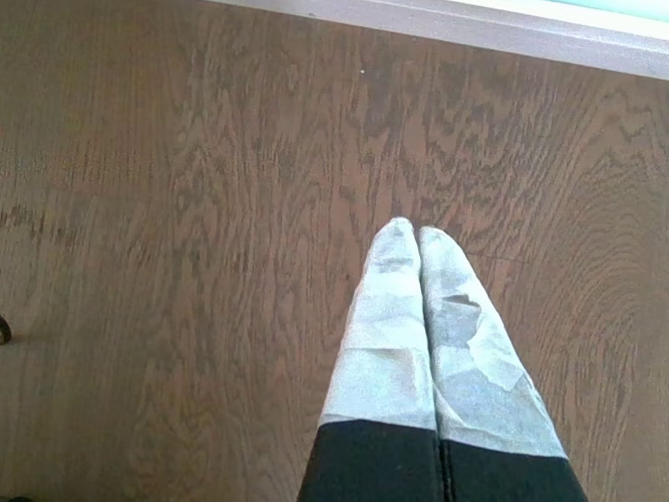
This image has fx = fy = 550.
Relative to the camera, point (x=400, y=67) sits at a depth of 57.5 centimetres.
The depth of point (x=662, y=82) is 56.7 centimetres.
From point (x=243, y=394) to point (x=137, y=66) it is 35.8 centimetres.
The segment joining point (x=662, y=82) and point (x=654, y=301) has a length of 23.5 centimetres.
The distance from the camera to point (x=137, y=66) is 58.1 centimetres.
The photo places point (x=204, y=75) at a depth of 58.0 centimetres.
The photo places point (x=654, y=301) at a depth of 57.0 centimetres.
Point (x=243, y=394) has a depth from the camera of 57.3 centimetres.
